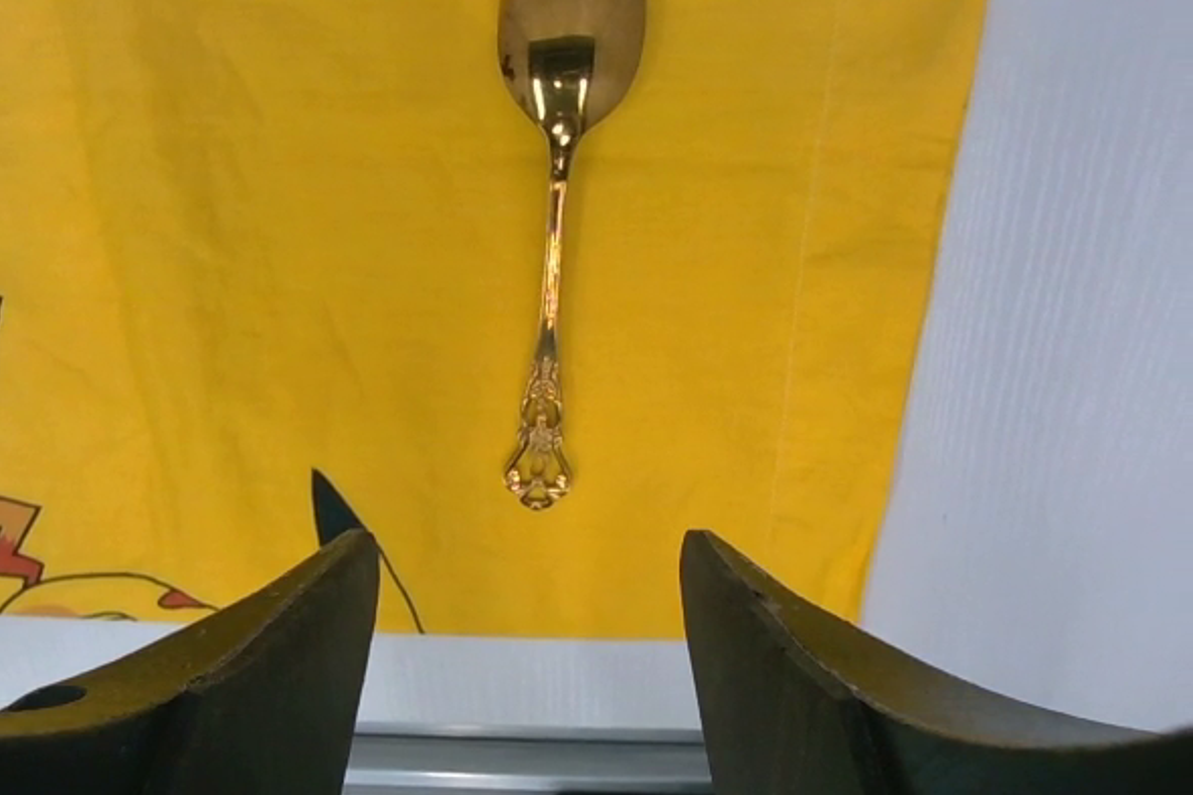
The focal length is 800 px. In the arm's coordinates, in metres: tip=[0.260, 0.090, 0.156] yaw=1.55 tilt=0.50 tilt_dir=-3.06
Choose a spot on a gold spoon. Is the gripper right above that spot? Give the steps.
Gold spoon: pixel (571, 37)
Going straight down, the gripper lands at: (553, 346)
Offset right in the picture ≈ 0.005 m
Offset up in the picture ≈ 0.096 m
Picture right, in the arm's axes = (cos(yaw), sin(yaw)) = (cos(1.55), sin(1.55)) = (0.021, 1.000)
Picture up, in the arm's axes = (-sin(yaw), cos(yaw)) = (-1.000, 0.021)
Move = offset right × picture right + offset up × picture up = 0.005 × (0.021, 1.000) + 0.096 × (-1.000, 0.021) = (-0.096, 0.007) m
Target = tip + move = (0.260, 0.090) + (-0.096, 0.007) = (0.164, 0.097) m
Length of the move = √((-0.096)² + 0.007²) = 0.096 m
Lined up (within 0.02 m)? 0.096 ≥ 0.02, so no
